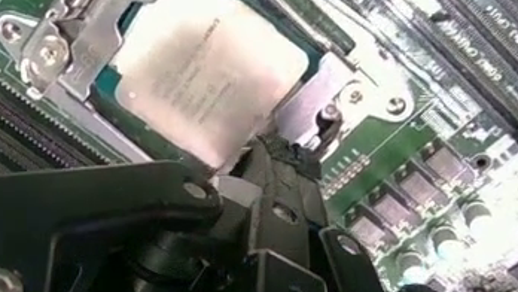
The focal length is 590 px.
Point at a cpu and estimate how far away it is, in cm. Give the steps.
Pixel: (204, 73)
Edges: (138, 21), (267, 119)
Apparent size = sqrt((267 - 138)^2 + (119 - 21)^2) = 162 px
Physical size ≈ 4.3 cm
Distance = focal length * physical size / apparent size = 590 * 4.3 / 162 = 15.7 cm
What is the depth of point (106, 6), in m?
0.15
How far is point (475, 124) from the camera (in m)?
0.17
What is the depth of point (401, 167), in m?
0.17
